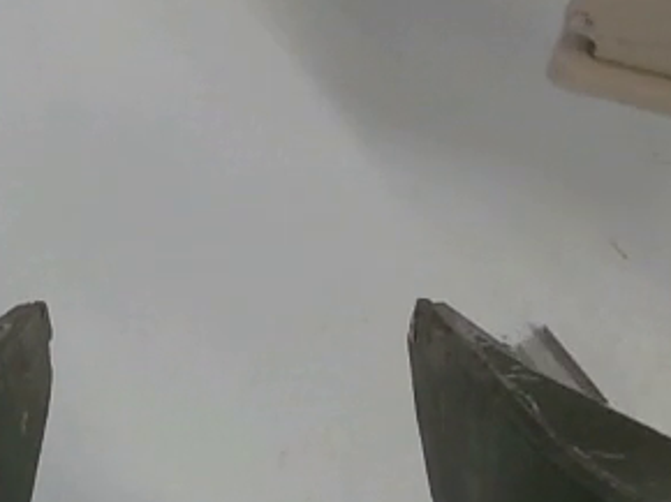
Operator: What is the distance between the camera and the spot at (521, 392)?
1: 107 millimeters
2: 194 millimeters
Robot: 1
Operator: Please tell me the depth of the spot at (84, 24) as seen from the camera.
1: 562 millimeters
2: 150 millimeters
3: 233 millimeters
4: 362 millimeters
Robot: 4
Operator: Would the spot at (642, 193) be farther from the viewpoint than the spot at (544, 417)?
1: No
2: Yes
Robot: 2
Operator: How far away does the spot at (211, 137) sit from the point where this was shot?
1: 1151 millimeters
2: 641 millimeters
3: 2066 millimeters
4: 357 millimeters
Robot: 4
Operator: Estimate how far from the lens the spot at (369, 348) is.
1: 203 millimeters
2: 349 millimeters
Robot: 2
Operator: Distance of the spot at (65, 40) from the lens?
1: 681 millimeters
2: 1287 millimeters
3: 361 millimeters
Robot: 3
